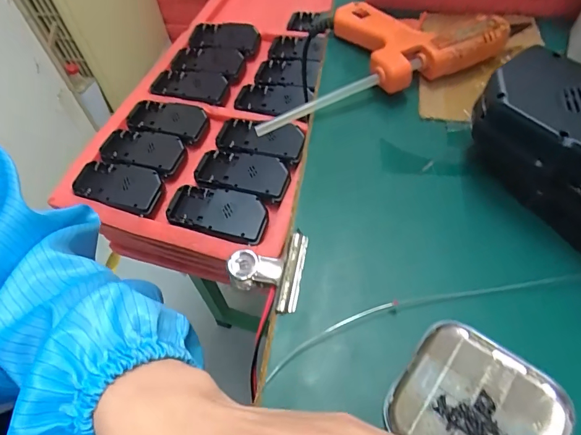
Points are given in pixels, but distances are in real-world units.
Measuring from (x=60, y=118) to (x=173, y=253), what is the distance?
0.74 m

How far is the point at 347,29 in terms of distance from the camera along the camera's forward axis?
36.6 cm

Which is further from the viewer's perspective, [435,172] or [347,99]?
[347,99]

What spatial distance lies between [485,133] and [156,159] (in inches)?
15.41

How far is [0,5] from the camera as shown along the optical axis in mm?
799

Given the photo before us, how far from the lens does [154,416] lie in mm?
170

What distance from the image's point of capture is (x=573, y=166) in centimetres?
20.8

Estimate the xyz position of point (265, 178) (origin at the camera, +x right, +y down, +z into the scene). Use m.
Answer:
(-0.029, -0.045, 0.471)

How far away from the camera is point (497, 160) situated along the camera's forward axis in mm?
253

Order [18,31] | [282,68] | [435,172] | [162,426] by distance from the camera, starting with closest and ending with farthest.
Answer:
[162,426], [435,172], [282,68], [18,31]

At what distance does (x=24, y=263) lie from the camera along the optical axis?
0.832 ft

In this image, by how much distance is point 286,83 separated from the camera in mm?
576

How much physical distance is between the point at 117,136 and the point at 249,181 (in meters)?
0.21

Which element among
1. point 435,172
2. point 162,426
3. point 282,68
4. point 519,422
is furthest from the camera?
point 282,68

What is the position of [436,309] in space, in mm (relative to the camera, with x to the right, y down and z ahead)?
(82, 51, 225)

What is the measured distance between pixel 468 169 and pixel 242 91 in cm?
39.2

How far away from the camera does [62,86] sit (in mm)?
998

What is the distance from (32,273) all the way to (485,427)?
268 mm

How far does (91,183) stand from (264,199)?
22.6cm

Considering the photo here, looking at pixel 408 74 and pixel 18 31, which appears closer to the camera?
pixel 408 74

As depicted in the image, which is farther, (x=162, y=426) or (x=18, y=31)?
(x=18, y=31)

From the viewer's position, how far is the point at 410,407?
0.19 metres

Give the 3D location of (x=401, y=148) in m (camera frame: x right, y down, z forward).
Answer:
(0.083, -0.051, 0.301)
